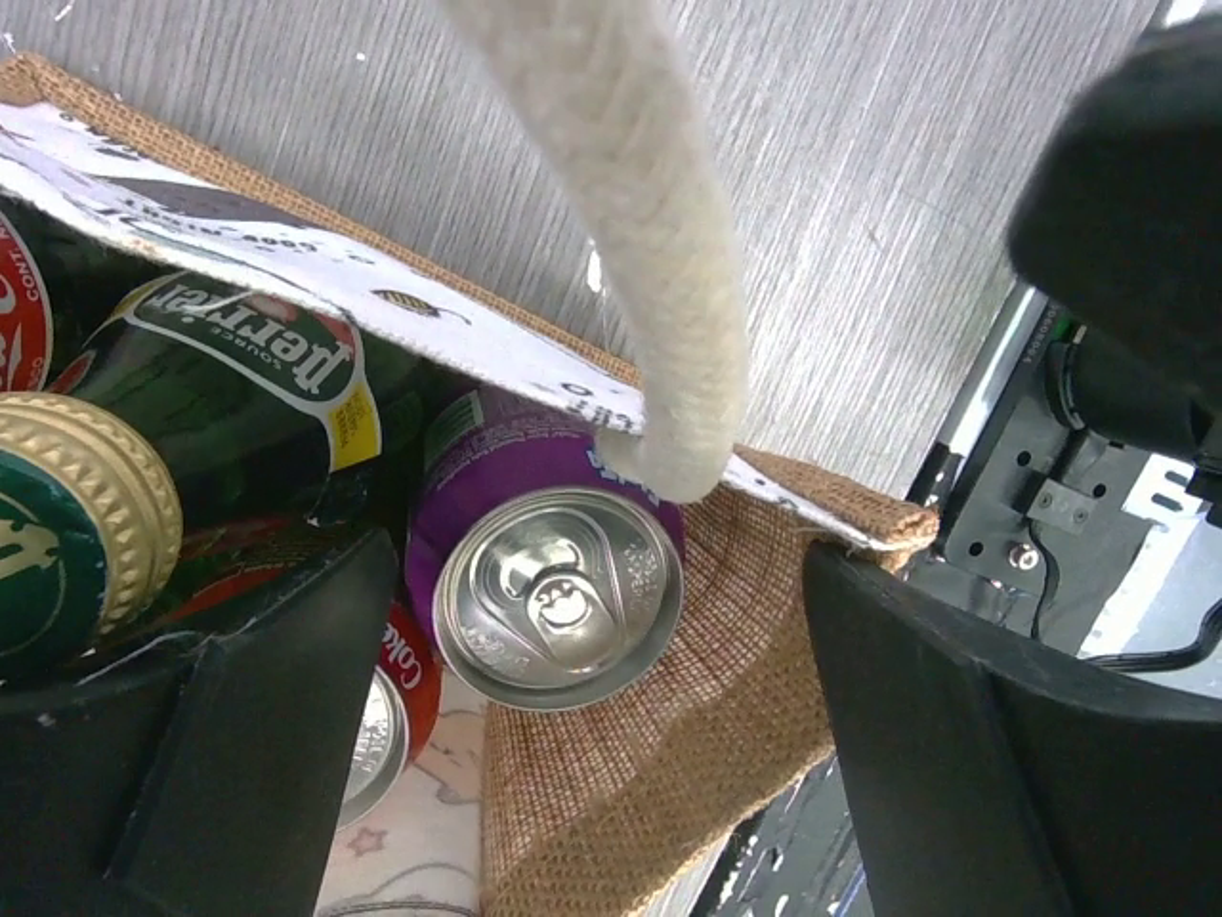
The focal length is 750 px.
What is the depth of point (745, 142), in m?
0.250
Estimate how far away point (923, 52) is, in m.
0.252
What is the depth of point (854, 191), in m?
0.261
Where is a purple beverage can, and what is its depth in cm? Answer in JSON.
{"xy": [541, 562], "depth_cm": 14.0}
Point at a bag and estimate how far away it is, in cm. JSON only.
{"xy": [608, 793], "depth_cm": 15.8}
